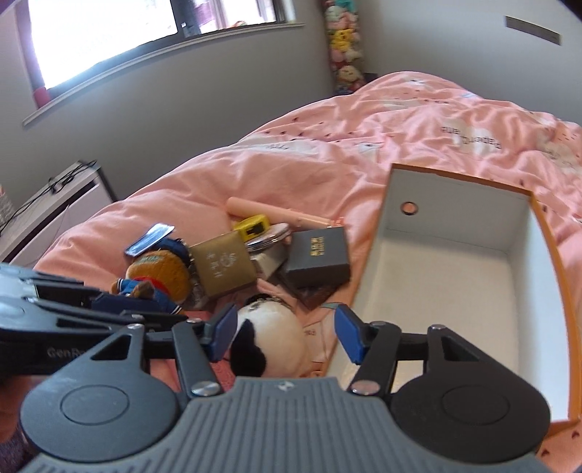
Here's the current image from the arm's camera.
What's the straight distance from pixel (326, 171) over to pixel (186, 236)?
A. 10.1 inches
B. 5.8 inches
A
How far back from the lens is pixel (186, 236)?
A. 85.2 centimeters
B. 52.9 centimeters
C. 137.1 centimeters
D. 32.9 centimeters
D
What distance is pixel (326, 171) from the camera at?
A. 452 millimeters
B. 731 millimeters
A
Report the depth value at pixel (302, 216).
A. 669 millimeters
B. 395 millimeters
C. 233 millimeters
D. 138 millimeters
B
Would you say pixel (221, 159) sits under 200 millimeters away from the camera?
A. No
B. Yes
A
